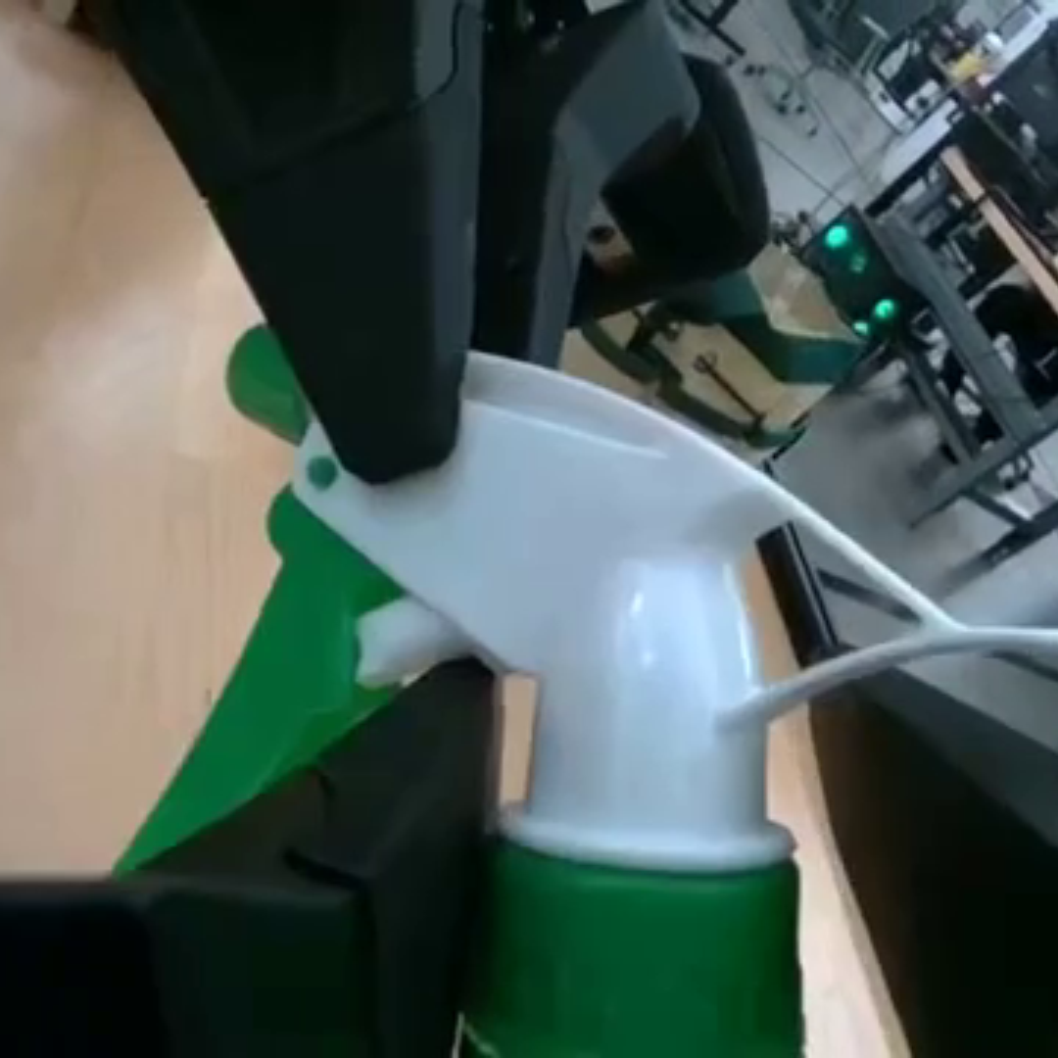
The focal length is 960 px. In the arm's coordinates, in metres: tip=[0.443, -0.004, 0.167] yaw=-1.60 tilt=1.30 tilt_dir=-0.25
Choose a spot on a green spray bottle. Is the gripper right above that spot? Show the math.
Green spray bottle: pixel (545, 559)
Where the gripper would land: (671, 685)
Error right in the picture ≈ -0.021 m
Error up in the picture ≈ 0.004 m
Picture right, in the arm's axes = (cos(yaw), sin(yaw)) = (cos(-1.60), sin(-1.60)) = (-0.029, -1.000)
Picture up, in the arm's axes = (-sin(yaw), cos(yaw)) = (1.000, -0.029)
Move = error right · picture right + error up · picture up = -0.021 · (-0.029, -1.000) + 0.004 · (1.000, -0.029) = (0.005, 0.021) m
Goal = tip + move = (0.443, -0.004) + (0.005, 0.021) = (0.448, 0.017) m
Length of the move = √(0.005² + 0.021²) = 0.022 m
Lined up (within 0.02 m)? 0.022 ≥ 0.02, so no
